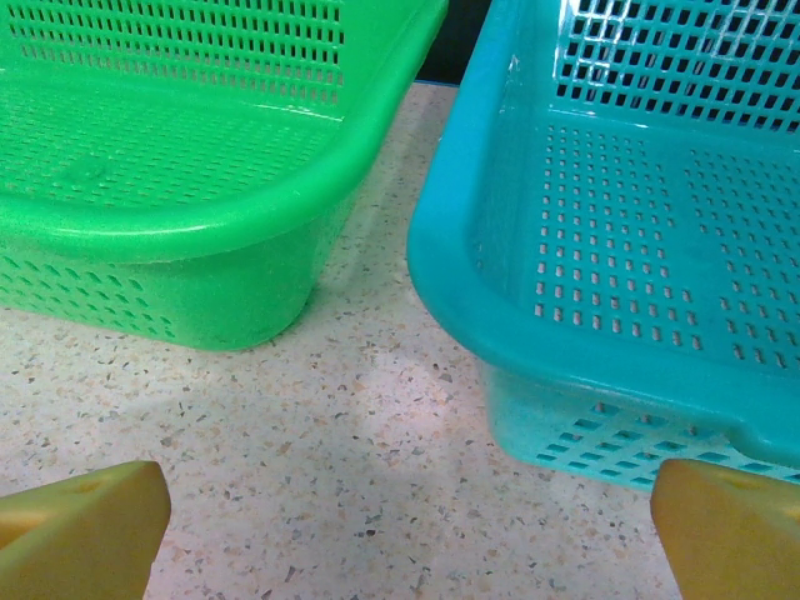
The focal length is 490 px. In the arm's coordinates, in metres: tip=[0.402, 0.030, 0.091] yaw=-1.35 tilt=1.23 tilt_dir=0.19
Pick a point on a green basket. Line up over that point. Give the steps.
Green basket: at (190, 143)
Going straight down, the gripper lands at: (389, 595)
Gap right in the picture ≈ -0.130 m
Gap up in the picture ≈ 0.246 m
Picture right, in the arm's axes = (cos(yaw), sin(yaw)) = (cos(-1.35), sin(-1.35)) = (0.219, -0.976)
Picture up, in the arm's axes = (-sin(yaw), cos(yaw)) = (0.976, 0.219)
Move = gap right * picture right + gap up * picture up = -0.130 * (0.219, -0.976) + 0.246 * (0.976, 0.219) = (0.212, 0.181) m
Target = tip + move = (0.402, 0.030) + (0.212, 0.181) = (0.614, 0.211) m
Distance to move = sqrt(0.212^2 + 0.181^2) = 0.279 m
Lined up already (within 0.02 m)? 0.279 >= 0.02, so no
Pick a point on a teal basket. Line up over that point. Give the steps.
Teal basket: at (604, 243)
Going straight down, the gripper lands at: (389, 595)
Gap right in the picture ≈ 0.113 m
Gap up in the picture ≈ 0.168 m
Picture right, in the arm's axes = (cos(yaw), sin(yaw)) = (cos(-1.35), sin(-1.35)) = (0.219, -0.976)
Picture up, in the arm's axes = (-sin(yaw), cos(yaw)) = (0.976, 0.219)
Move = gap right * picture right + gap up * picture up = 0.113 * (0.219, -0.976) + 0.168 * (0.976, 0.219) = (0.189, -0.073) m
Target = tip + move = (0.402, 0.030) + (0.189, -0.073) = (0.591, -0.043) m
Distance to move = sqrt(0.189^2 + (-0.073)^2) = 0.203 m
Lined up already (within 0.02 m)? 0.203 >= 0.02, so no
